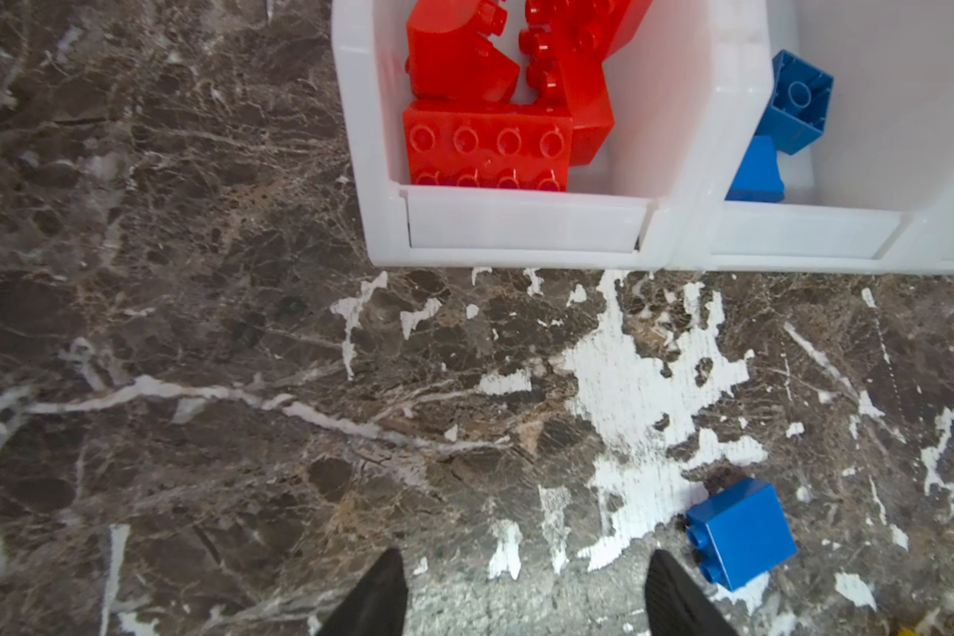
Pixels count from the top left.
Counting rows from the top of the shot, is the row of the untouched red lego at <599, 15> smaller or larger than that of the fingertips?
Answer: smaller
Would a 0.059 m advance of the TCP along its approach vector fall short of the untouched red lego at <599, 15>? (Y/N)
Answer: Y
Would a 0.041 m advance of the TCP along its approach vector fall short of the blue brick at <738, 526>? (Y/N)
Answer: Y
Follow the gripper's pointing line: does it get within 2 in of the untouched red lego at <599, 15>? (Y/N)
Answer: N
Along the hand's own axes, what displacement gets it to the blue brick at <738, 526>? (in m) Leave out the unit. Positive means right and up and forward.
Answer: (+0.098, -0.062, +0.064)
